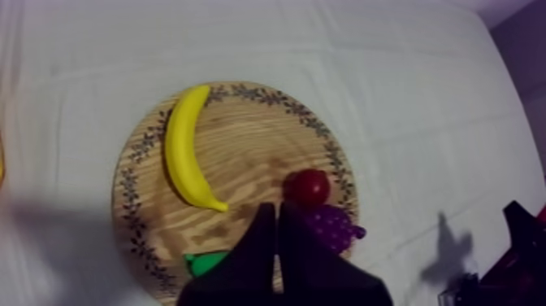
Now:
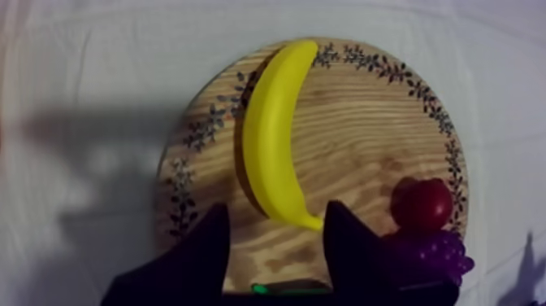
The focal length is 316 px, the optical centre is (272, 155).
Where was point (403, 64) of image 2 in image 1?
[279, 92]
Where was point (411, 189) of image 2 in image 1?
[295, 179]
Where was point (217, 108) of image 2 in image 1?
[148, 135]
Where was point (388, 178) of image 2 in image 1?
[277, 173]
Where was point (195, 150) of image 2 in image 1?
[136, 162]
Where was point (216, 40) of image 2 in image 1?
[146, 92]
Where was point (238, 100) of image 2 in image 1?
[161, 129]
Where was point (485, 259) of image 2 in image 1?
[393, 235]
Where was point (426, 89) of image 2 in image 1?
[301, 106]
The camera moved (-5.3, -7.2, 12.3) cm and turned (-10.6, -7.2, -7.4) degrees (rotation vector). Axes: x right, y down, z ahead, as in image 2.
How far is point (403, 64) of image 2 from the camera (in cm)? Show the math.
Match in image 1: (279, 92)
Lens distortion: too large to triangulate
Depth ~ 29.7 cm
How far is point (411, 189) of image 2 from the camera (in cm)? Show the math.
Match in image 1: (295, 179)
Lens distortion: too large to triangulate
Depth ~ 28.0 cm
